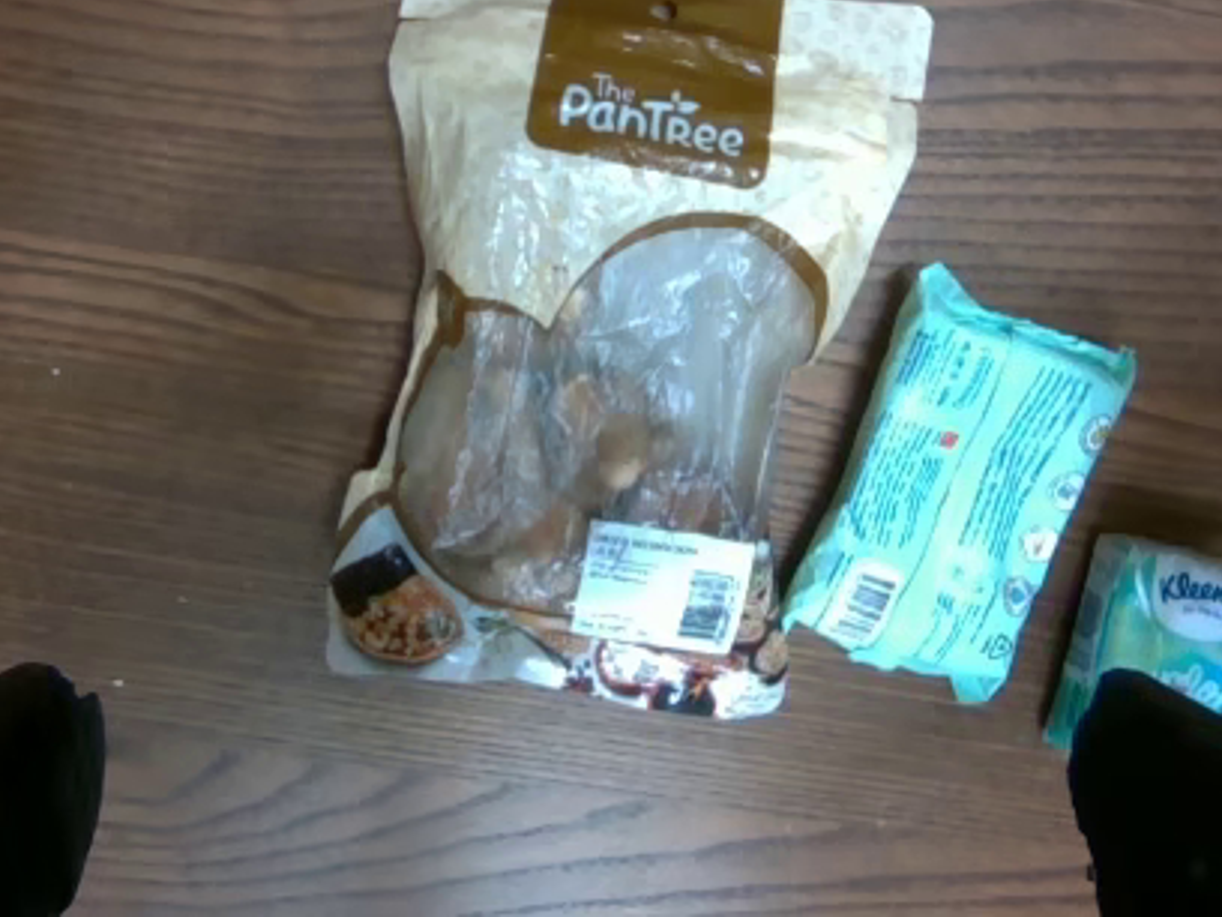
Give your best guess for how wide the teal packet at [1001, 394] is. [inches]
The teal packet at [1001, 394]: about 2.8 inches.
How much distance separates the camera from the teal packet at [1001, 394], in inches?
Roughly 11.5 inches from the viewpoint.
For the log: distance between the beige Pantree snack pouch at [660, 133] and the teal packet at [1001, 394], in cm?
~12.9 centimeters
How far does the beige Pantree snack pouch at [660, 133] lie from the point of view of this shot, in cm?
Around 28.0 centimeters.
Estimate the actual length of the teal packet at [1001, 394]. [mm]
That's around 120 millimeters.
